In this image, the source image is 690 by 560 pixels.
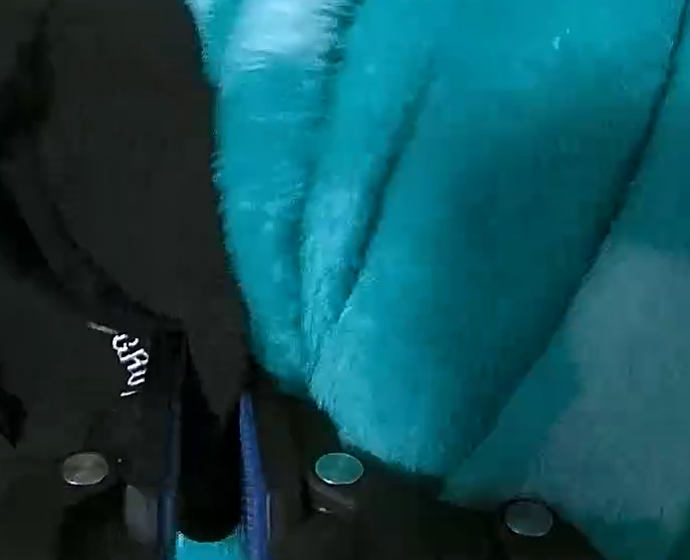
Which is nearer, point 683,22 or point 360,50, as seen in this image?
point 683,22

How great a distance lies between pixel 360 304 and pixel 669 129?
0.051m

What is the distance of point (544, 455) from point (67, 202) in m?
0.117

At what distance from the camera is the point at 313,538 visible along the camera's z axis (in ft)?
0.258

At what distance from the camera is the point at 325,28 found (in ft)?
0.301

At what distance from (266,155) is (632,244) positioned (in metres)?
0.059

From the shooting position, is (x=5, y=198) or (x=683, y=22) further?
(x=5, y=198)

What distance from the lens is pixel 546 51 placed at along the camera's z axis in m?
0.074

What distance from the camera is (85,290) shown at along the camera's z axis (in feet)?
0.442

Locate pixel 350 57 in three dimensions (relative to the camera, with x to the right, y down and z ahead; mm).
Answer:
(2, -34, 92)

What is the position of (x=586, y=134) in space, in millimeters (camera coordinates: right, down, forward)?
(32, -17, 74)

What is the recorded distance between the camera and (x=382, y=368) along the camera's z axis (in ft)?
0.297

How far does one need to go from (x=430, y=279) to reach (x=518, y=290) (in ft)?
0.041

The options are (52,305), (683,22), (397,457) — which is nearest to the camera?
(683,22)

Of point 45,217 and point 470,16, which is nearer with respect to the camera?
point 470,16

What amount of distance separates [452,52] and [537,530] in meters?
0.066

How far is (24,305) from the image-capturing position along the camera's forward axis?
13.6 cm

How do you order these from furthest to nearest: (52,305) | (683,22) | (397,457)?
(52,305), (397,457), (683,22)

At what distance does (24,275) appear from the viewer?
13.5 centimetres

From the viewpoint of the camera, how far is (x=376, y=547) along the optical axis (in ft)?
0.240

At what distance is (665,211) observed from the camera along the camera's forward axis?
0.072 m

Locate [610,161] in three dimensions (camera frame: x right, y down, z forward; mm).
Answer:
(35, -14, 74)
